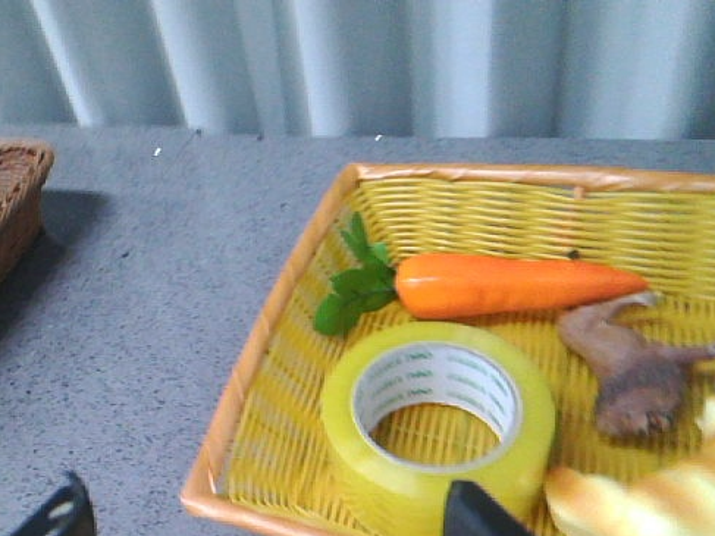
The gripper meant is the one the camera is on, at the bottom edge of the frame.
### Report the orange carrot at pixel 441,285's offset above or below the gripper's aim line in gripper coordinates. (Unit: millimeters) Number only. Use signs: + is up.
-53

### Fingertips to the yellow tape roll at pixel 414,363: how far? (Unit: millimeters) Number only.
284

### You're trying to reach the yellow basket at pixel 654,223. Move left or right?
right

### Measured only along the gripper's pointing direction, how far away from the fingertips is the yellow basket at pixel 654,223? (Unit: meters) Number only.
0.322

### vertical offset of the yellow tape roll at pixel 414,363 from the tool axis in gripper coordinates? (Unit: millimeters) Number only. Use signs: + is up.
-79

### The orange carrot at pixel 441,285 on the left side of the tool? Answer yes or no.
no

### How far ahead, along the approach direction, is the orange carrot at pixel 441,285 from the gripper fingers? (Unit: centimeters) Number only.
32.0

